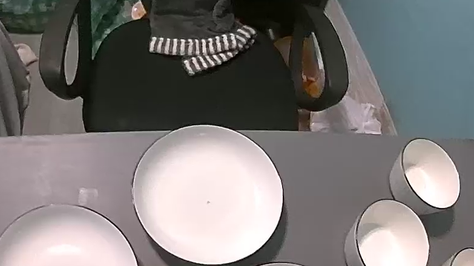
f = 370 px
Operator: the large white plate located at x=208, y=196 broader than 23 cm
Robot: no
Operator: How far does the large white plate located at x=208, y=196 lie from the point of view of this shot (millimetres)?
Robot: 424 mm
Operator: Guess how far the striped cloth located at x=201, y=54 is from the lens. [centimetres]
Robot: 78 cm
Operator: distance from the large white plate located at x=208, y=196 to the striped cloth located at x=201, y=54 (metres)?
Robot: 0.47 m
